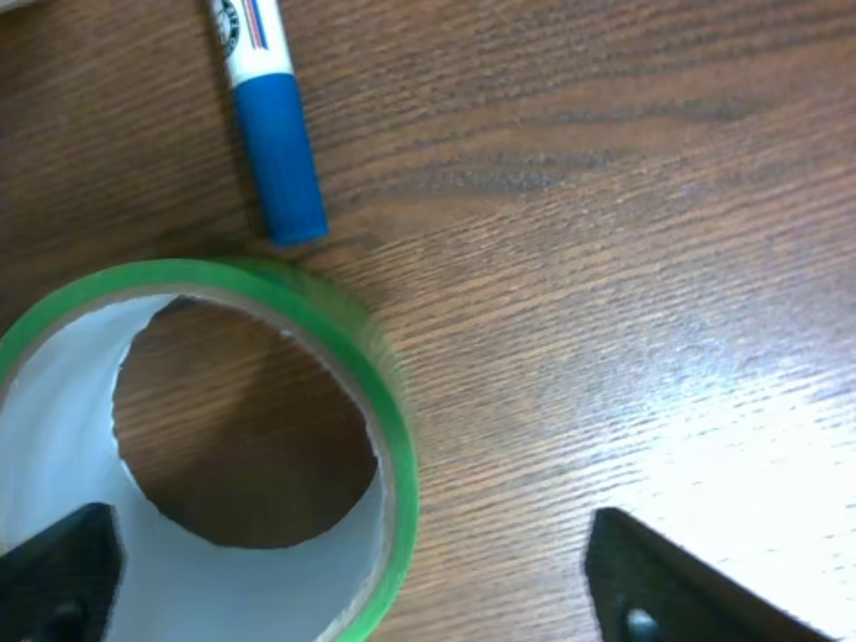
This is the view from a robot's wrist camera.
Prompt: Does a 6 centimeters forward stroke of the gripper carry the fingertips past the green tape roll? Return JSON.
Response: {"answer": true}

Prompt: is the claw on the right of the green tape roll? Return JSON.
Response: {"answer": true}

